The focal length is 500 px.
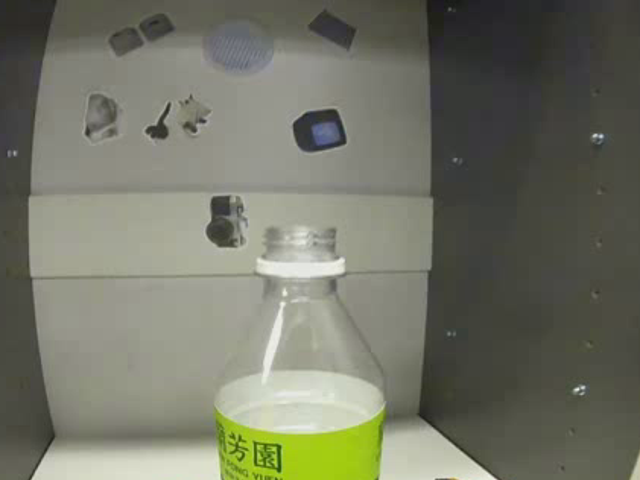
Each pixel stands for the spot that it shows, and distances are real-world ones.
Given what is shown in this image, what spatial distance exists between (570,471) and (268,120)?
0.382 m

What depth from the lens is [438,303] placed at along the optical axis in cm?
41.5

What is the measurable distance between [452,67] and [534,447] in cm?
35.5

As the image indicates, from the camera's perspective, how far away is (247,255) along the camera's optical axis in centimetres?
38.5

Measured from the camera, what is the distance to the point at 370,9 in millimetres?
435

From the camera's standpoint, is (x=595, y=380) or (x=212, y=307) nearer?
(x=595, y=380)

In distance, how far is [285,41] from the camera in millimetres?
415

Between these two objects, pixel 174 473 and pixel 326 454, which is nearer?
pixel 326 454

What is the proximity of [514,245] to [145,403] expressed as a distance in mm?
327

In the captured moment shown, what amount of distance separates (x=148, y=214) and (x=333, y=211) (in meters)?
0.152

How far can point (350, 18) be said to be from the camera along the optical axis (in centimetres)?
43.0

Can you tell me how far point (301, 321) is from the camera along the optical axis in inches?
6.41

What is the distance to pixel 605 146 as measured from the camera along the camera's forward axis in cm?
23.5

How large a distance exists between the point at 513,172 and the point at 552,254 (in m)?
0.077

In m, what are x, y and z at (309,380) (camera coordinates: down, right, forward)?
(0.052, -0.004, 0.153)

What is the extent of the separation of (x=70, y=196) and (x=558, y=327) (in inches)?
14.68

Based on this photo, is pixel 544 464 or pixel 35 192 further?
pixel 35 192

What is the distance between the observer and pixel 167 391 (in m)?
0.374

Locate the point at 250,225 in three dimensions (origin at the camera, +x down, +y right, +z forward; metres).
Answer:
(-0.013, -0.056, 0.387)

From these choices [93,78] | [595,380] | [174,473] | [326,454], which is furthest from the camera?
[93,78]

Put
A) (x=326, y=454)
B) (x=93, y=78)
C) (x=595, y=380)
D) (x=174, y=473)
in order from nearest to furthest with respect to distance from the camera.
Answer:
1. (x=326, y=454)
2. (x=595, y=380)
3. (x=174, y=473)
4. (x=93, y=78)

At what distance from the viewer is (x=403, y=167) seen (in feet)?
1.434

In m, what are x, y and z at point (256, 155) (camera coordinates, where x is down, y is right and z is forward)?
(-0.082, -0.054, 0.404)
